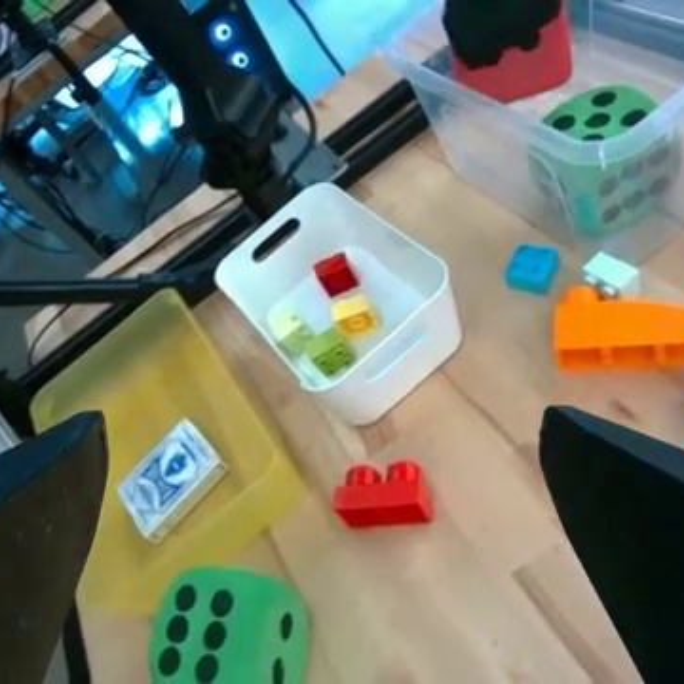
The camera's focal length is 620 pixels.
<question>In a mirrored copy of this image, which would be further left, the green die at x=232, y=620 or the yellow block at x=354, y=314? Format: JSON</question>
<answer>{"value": "the yellow block"}</answer>
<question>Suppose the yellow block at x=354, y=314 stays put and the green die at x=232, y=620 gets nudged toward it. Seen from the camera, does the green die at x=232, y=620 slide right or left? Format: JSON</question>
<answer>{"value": "right"}</answer>
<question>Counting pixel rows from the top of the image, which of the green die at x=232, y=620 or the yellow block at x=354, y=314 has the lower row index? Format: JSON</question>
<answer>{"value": "the yellow block"}</answer>
